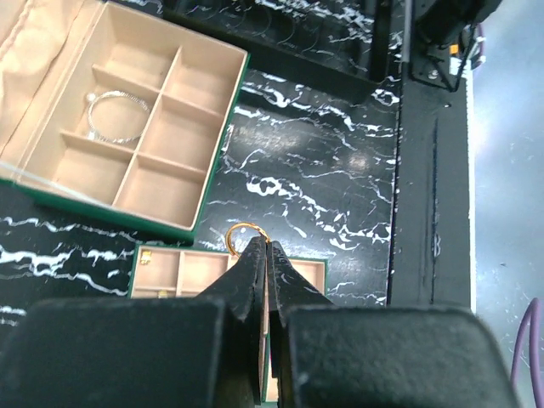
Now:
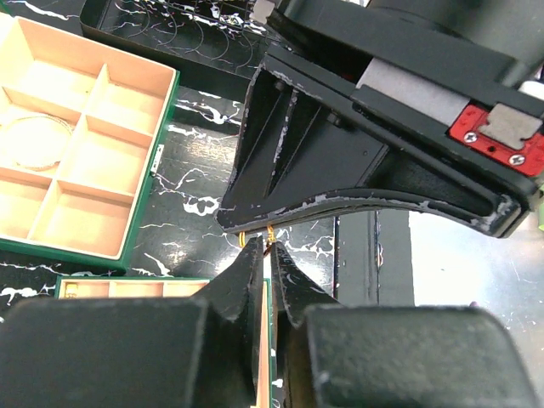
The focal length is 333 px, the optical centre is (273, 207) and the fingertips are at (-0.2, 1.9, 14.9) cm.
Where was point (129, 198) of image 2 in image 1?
[201, 174]
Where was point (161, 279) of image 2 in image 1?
[226, 252]
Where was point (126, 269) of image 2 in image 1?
[193, 241]
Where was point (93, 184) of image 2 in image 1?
[169, 160]
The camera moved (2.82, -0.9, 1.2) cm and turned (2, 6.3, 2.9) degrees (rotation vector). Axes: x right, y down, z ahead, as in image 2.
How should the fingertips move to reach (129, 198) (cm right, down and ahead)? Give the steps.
Match in image 1: (201, 174)
Lens distortion: small
Without the rotation = (201, 174) rotated by (-2, -6.3, -2.9) degrees = (160, 190)
Disparity in x = 160 - 129 = 31 px
Pixels from centre = 160 - 273 = -113 px
Depth = (focal length * move right - pixels from centre * move ahead) / disparity = (333 * 2.82 - (-113) * 1.2) / 31 = (939.06 - (-135.6)) / 31 = 1074.66 / 31 = 34.7 cm
Right of the camera = (x - centre x) * depth / focal length = (129 - 273) * 34.7 / 333 = -15.0 cm
Down from the camera = (y - centre y) * depth / focal length = (198 - 207) * 34.7 / 333 = -0.9 cm
Offset = (right, down, depth) - fingertips = (-15.0, -0.9, 34.7) - (-0.2, 1.9, 14.9) = (-14.8, -2.8, 19.8) cm
Between the fingers? no
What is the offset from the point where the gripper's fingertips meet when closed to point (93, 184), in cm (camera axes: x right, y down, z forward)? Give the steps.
Match in image 1: (169, 160)
Lens distortion: small
Without the rotation = (169, 160) rotated by (-2, -6.3, -2.9) degrees = (126, 177)
Disparity in x = 126 - 93 = 33 px
Pixels from centre = 126 - 273 = -147 px
Depth = (focal length * move right - pixels from centre * move ahead) / disparity = (333 * 2.82 - (-147) * 1.2) / 33 = (939.06 - (-176.4)) / 33 = 1115.46 / 33 = 33.8 cm
Right of the camera: about -18.4 cm
Down from the camera: about -2.3 cm
Offset = (right, down, depth) - fingertips = (-18.4, -2.3, 33.8) - (-0.2, 1.9, 14.9) = (-18.2, -4.2, 18.9) cm
Between the fingers? no
